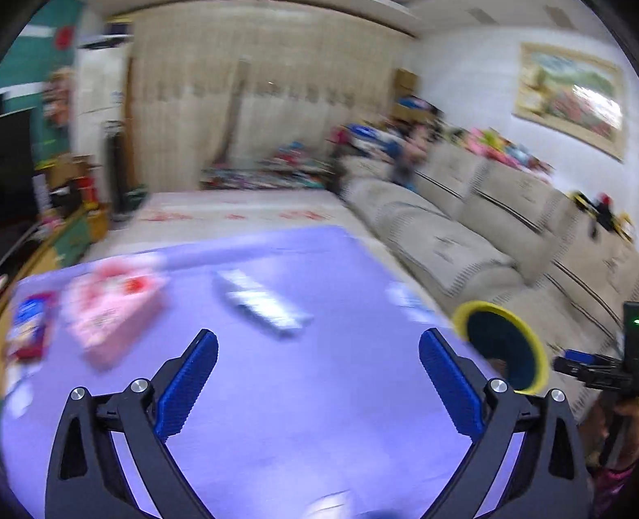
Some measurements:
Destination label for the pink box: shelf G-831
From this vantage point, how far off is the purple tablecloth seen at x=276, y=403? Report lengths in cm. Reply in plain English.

Maybe 19.7 centimeters.

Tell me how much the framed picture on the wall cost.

Can't tell from the photo.

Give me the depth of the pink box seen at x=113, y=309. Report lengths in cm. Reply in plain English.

Maybe 19.5 centimeters.

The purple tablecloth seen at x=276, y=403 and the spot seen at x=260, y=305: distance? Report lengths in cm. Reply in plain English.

~11.3 centimeters

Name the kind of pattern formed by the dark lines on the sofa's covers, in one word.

Stripes

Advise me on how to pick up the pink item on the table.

Grip it gently by its sides so that it doesn't get crushed.

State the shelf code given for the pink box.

Shelf G-831

